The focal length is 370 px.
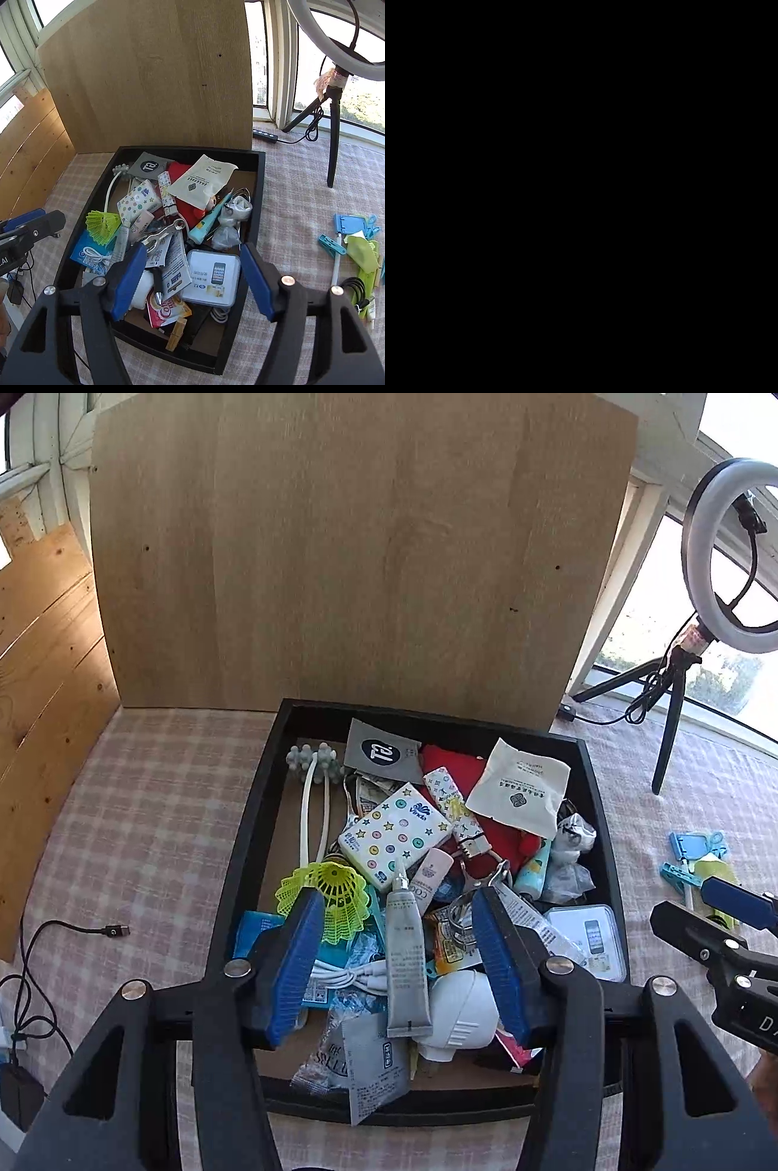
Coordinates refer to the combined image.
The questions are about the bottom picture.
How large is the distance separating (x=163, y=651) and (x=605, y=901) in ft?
1.698

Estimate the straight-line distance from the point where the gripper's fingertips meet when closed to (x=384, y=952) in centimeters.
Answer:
12.3

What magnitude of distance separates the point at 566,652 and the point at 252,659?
1.078ft

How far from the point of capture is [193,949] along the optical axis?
0.819 ft

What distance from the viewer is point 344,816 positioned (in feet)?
1.084

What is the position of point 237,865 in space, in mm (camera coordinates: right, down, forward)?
(-112, 60, 249)

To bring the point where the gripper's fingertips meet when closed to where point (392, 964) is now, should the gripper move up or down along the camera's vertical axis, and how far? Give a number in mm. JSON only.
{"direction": "down", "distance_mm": 74}

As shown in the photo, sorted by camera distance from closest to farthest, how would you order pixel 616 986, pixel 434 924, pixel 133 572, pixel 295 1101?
pixel 616 986 → pixel 295 1101 → pixel 434 924 → pixel 133 572

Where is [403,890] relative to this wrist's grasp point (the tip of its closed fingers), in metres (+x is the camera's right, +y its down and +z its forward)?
(0.007, 0.033, 0.115)

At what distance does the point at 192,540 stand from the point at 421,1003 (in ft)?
1.435

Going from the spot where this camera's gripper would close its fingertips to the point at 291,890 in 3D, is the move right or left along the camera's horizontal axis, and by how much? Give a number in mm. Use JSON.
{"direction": "left", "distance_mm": 67}

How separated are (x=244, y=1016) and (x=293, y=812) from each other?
27.4 centimetres

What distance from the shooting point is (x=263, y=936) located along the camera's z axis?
9.2cm

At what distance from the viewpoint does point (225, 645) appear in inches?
13.63

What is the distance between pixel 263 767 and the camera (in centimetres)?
30.2

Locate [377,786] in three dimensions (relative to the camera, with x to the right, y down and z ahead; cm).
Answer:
(-1.0, 0.4, 31.5)

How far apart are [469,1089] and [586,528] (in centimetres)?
48.7

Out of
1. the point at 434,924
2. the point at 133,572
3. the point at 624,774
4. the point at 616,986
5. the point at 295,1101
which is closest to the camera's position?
the point at 616,986

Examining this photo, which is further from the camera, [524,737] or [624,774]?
[624,774]

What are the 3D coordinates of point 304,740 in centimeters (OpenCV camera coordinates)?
(-8.6, -4.2, 36.8)

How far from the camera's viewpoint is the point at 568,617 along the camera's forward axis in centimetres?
30.7

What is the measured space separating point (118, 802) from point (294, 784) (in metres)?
0.204

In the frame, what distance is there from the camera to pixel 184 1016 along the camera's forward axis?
62 mm

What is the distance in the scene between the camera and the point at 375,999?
0.212 metres

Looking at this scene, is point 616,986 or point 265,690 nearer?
point 616,986

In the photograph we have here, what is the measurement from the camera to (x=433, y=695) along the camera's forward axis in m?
0.380

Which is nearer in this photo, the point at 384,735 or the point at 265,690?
the point at 384,735
